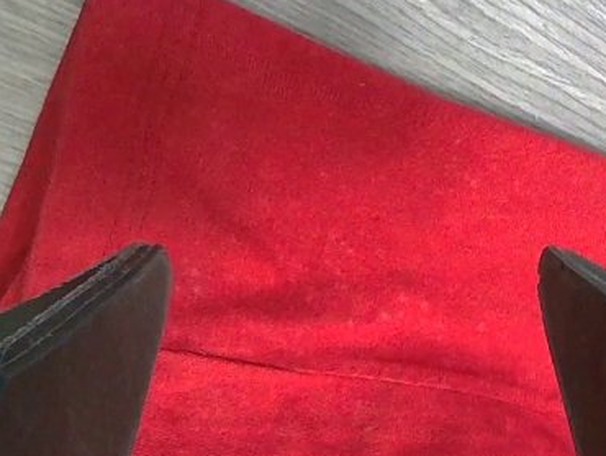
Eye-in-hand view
> Quick one: point (x=182, y=440) or point (x=82, y=143), which is farther out from the camera?
Point (x=182, y=440).
> What distance is point (x=477, y=89) from the camera at?
Somewhere near 196 millimetres.
> How far off is point (x=513, y=243) from whoever took this picture?
The camera is 215 millimetres from point (x=513, y=243).
> Quick sanity check: point (x=352, y=402) more than 400 millimetres out from the camera?
Nope
> What's the distance from my viewpoint to point (x=279, y=378)?
The depth is 207 millimetres.
> what depth is point (x=515, y=189) at
The camera is 204 millimetres from point (x=515, y=189).
